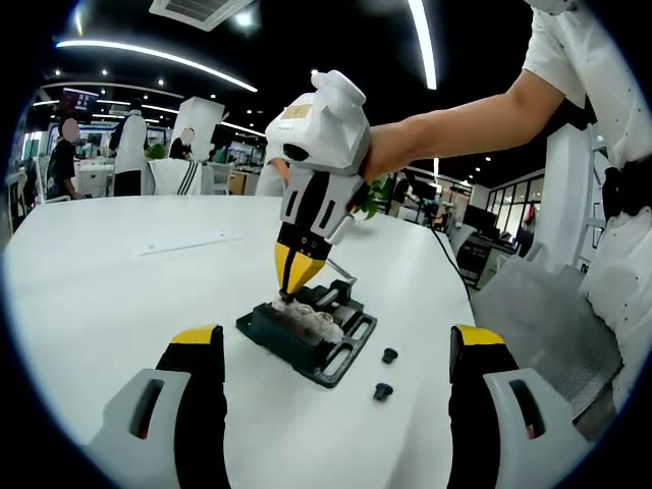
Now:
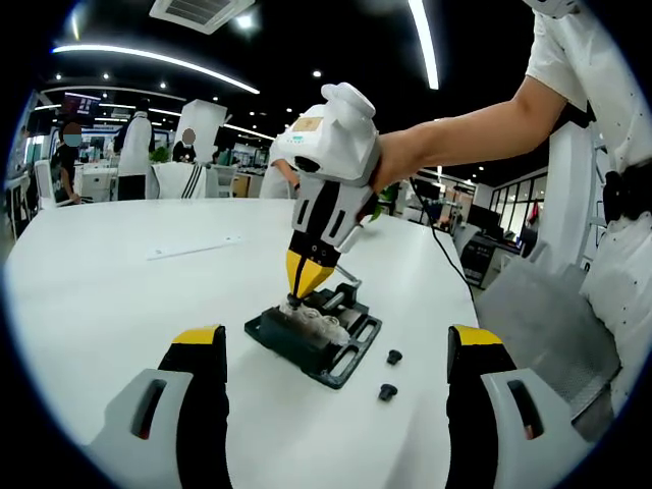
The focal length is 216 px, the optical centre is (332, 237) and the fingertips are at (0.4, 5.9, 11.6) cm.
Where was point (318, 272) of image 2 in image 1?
[308, 265]
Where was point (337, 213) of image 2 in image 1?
[327, 203]
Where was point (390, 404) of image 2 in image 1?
[386, 403]
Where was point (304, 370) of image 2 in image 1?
[296, 368]
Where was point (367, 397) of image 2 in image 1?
[362, 396]
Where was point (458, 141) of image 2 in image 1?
[450, 133]
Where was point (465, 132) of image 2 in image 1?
[457, 124]
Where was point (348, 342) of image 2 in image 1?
[342, 340]
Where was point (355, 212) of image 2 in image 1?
[345, 202]
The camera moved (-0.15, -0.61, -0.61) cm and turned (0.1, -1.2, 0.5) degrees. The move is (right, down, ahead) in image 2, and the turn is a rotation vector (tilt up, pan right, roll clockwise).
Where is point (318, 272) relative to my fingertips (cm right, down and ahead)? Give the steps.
In image 1: (308, 265)
Lens distortion: small
With the camera's turn undone = (308, 265) rotated by (-0.1, 1.2, -0.5) degrees = (313, 266)
Disparity in y = 266 − 272 = -6 px, too small to triangulate
Depth by eye ≈ 20.6 cm
Right of the camera = (x − centre x) × depth / focal length = (318 − 332) × 20.6 / 216 = -1.3 cm
Down from the camera = (y − centre y) × depth / focal length = (272 − 237) × 20.6 / 216 = 3.3 cm
From the fingertips = (right, down, depth) − fingertips = (-1.3, 3.3, 20.6) − (0.4, 5.9, 11.6) = (-1.7, -2.6, 9.0) cm
Between the fingers? no
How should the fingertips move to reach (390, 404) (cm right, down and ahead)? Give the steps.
In image 1: (386, 403)
Lens distortion: too large to triangulate
Depth by eye ≈ 17.4 cm
Right of the camera ≈ 6.2 cm
Down from the camera ≈ 18.0 cm
From the fingertips = (right, down, depth) − fingertips = (6.2, 18.0, 17.4) − (0.4, 5.9, 11.6) = (5.8, 12.1, 5.8) cm
Between the fingers? no
